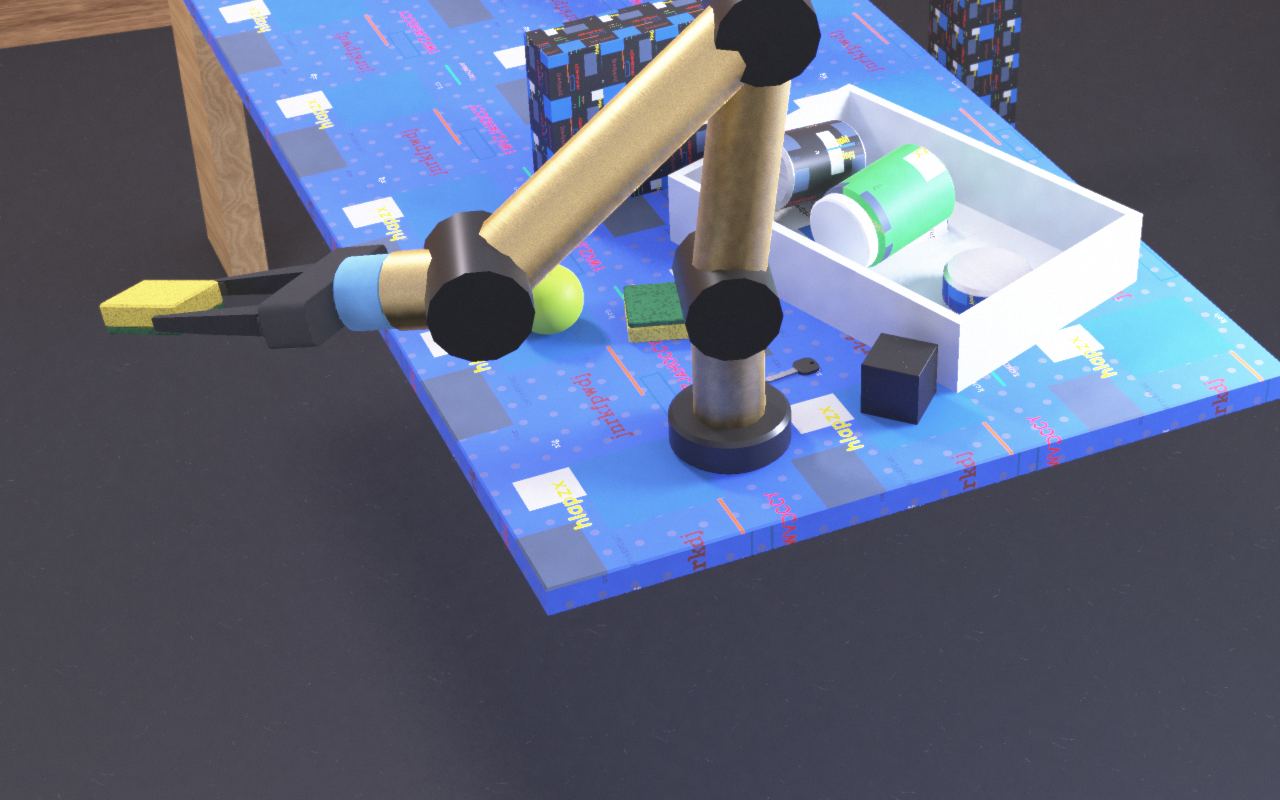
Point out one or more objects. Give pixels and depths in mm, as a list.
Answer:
- jar [884, 206]: 2273 mm
- can [817, 161]: 2345 mm

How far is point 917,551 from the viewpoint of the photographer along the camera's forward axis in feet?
10.852

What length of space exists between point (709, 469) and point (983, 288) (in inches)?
13.66

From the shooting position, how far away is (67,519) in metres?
3.443

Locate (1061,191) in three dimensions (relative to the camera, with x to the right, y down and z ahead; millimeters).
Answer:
(408, -202, 2331)

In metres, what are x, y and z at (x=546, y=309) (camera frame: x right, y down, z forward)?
(-0.087, -0.085, 2.247)

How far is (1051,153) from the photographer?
4.174 m

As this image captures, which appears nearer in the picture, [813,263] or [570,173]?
[570,173]

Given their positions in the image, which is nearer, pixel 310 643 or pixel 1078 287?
pixel 1078 287

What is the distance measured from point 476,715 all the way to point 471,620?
0.187 m

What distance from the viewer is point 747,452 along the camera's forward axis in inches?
81.95

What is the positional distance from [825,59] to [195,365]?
1409mm

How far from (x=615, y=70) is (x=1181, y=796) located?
1174 millimetres

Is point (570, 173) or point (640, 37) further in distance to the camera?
point (640, 37)

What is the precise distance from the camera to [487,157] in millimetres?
2567

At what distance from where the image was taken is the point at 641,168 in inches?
73.41

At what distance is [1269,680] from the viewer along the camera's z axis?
306.9cm

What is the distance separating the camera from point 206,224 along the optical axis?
403.0 cm
